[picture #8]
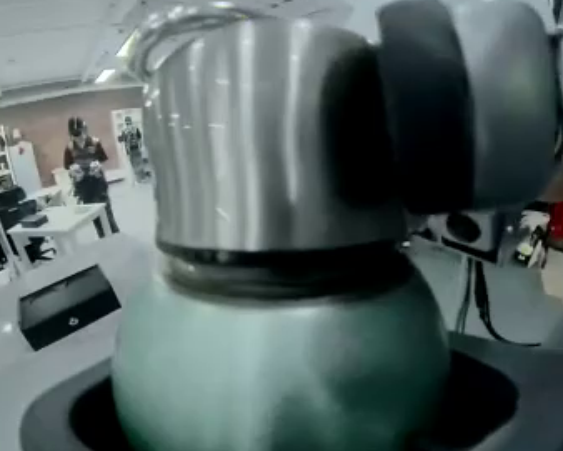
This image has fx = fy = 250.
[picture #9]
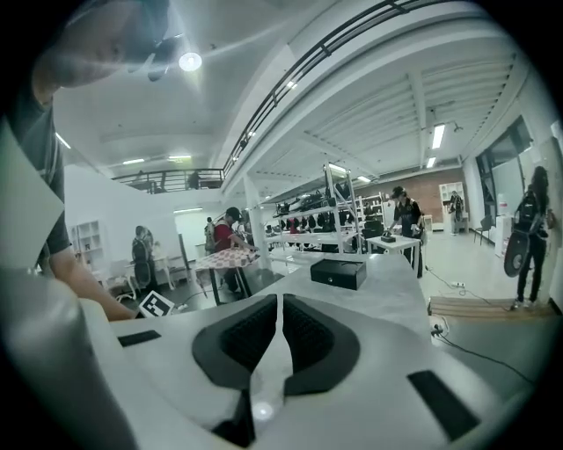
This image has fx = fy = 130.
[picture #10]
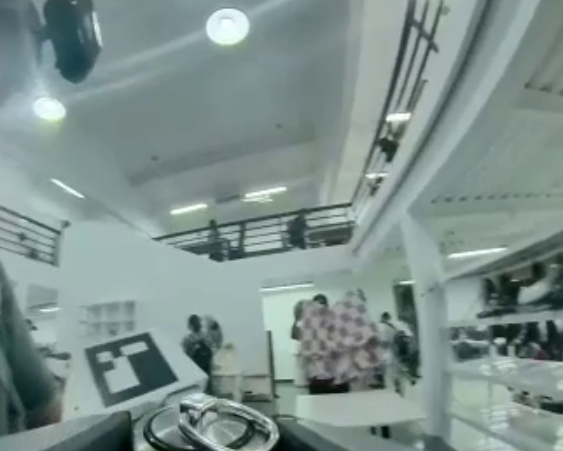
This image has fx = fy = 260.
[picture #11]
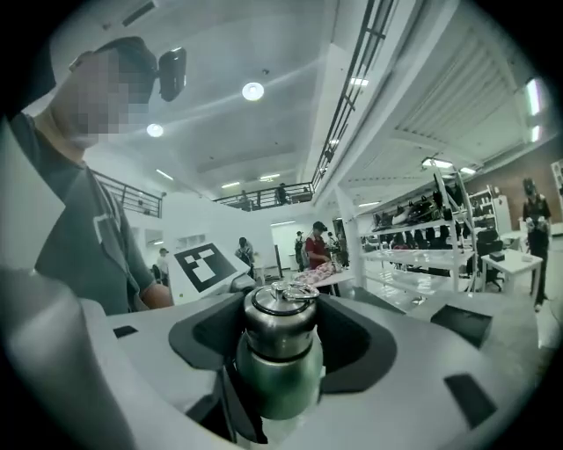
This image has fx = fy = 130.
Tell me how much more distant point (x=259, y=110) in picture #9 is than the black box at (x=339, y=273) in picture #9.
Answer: By about 6 ft.
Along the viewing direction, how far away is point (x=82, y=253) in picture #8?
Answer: I'd estimate 3 ft.
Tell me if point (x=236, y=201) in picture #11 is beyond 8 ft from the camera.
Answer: Yes
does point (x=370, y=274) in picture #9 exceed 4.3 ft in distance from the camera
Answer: No
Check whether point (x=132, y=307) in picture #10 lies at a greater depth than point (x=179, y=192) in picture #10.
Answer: No
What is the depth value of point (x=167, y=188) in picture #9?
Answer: Depth: 14 ft.
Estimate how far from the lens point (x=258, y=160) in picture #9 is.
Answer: Looks like 8 ft.
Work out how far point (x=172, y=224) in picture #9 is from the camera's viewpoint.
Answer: It's about 10 ft away.
